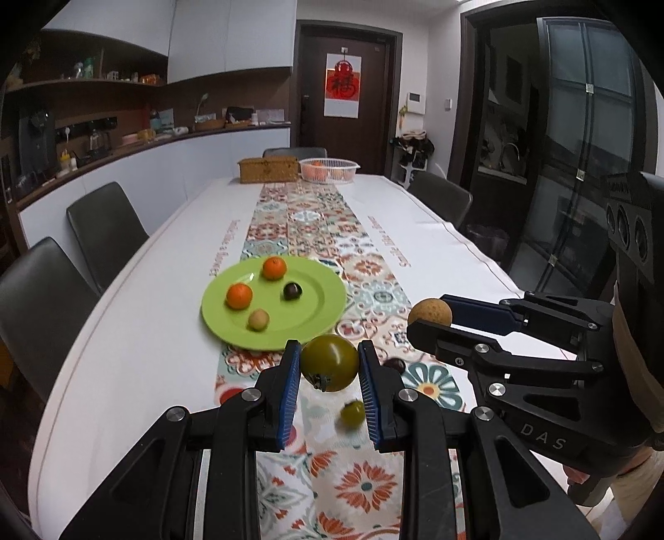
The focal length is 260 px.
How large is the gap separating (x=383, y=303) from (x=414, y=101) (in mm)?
2381

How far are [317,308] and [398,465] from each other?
0.794 ft

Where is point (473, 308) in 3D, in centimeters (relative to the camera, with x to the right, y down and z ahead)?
(8.9, 1.6, 14.0)

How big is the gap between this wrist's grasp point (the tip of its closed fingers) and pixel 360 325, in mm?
235

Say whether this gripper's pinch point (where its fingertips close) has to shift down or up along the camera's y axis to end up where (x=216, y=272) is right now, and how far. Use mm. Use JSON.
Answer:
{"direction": "up", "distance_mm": 53}

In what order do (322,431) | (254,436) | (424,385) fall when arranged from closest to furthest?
(254,436) → (322,431) → (424,385)

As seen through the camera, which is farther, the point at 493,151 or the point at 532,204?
the point at 493,151

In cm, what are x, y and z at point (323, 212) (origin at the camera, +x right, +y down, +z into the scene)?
(-1.5, -20.0, 71.7)

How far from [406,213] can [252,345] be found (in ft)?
2.144

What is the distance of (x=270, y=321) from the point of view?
0.350 metres

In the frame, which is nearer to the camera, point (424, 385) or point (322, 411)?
point (322, 411)

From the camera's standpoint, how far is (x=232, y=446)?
0.057 meters

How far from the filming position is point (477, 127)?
1465mm

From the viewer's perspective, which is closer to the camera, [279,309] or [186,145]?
[279,309]

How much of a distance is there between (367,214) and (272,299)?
449mm

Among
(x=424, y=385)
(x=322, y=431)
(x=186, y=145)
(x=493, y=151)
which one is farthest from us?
(x=493, y=151)

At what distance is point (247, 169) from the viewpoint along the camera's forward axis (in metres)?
0.970

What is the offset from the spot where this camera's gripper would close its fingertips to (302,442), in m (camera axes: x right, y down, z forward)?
(-0.026, 0.124, 0.087)

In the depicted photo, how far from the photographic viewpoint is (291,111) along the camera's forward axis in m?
1.811

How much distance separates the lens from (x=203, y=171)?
5.726 feet

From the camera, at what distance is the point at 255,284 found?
0.414m

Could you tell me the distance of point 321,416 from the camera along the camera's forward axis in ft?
0.800

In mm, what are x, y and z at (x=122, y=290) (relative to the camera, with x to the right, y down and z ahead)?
(-415, 16, 388)

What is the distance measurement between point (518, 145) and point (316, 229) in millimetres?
3059

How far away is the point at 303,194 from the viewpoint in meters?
0.870

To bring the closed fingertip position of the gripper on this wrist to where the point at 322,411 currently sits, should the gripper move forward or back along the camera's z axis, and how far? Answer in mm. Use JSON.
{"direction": "forward", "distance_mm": 118}

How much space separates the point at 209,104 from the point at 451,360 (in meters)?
2.429
